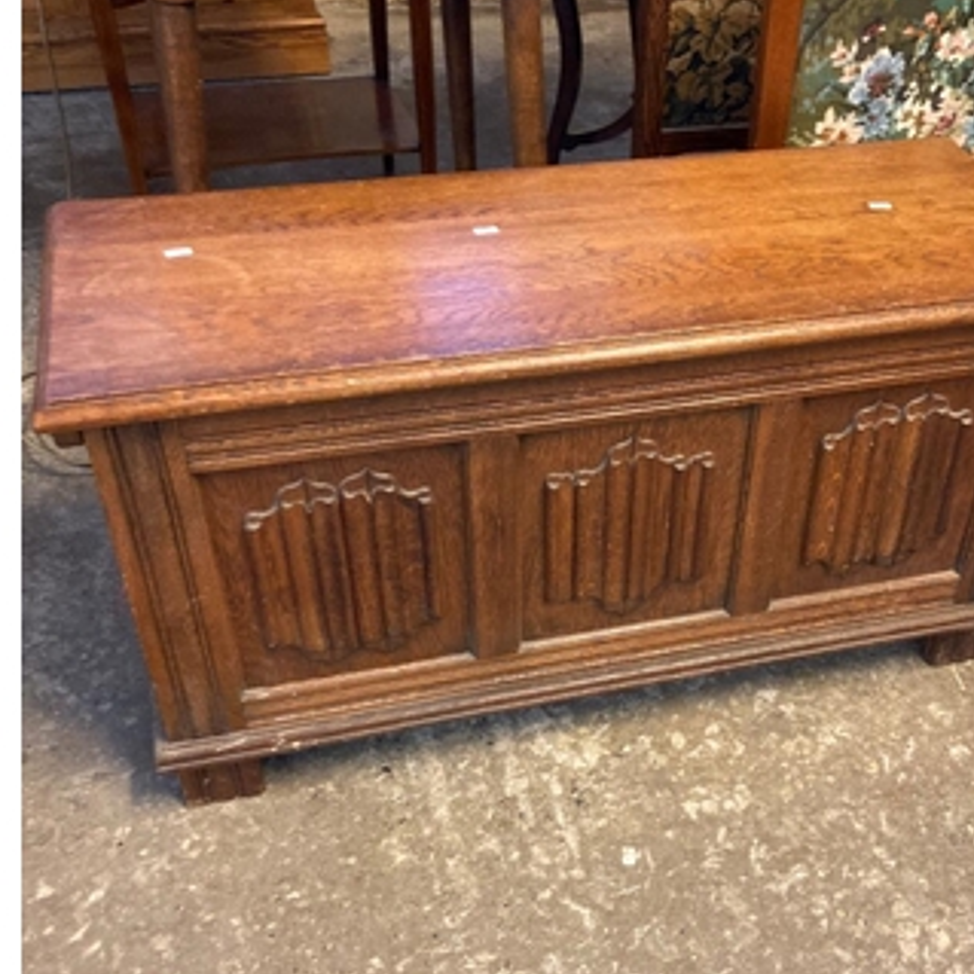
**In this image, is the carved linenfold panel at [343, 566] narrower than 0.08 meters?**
nope

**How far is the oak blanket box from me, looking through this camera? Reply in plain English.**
Along the camera's viewing axis, the oak blanket box is 1.75 meters out.

